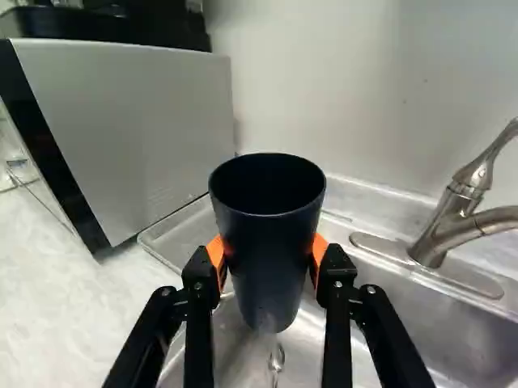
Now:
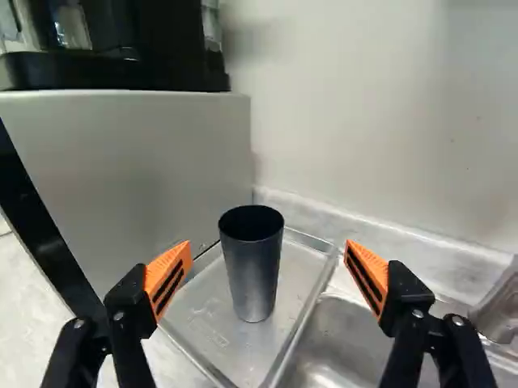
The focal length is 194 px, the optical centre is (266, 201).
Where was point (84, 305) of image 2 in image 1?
[89, 230]
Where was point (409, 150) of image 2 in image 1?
[370, 111]
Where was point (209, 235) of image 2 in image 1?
[196, 189]
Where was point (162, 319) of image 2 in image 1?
[155, 250]
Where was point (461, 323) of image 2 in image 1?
on the gripper
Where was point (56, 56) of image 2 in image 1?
[56, 10]
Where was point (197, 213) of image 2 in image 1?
[184, 165]
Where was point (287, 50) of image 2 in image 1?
[266, 13]
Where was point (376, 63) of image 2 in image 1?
[343, 28]
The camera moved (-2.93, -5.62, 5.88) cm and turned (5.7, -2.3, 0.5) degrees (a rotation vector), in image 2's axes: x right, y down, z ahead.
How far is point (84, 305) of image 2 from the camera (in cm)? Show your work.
In image 1: (89, 230)
Lens distortion: small
Without the rotation = (89, 230) rotated by (-5.7, 2.3, -0.5) degrees = (100, 250)
Shift in y = 250 - 305 = -55 px
Pixels from centre = 250 - 201 = 49 px
Depth = (focal length · move down - pixels from centre · move ahead) / shift = (194 · (-5.62) - 49 · 5.88) / (-55) = (-1090.28 - 288.12) / (-55) = -1378.4 / (-55) = 25.1 cm
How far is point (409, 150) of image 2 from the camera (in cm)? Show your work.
In image 1: (370, 111)
Lens distortion: small
Without the rotation = (370, 111) rotated by (-5.7, 2.3, -0.5) degrees = (375, 131)
Shift in x = 375 - 409 = -34 px
Pixels from centre = 375 - 266 = 109 px
Depth = (focal length · move right - pixels from centre · move ahead) / shift = (194 · (-2.93) - 109 · 5.88) / (-34) = (-568.42 - 640.92) / (-34) = -1209.34 / (-34) = 35.6 cm
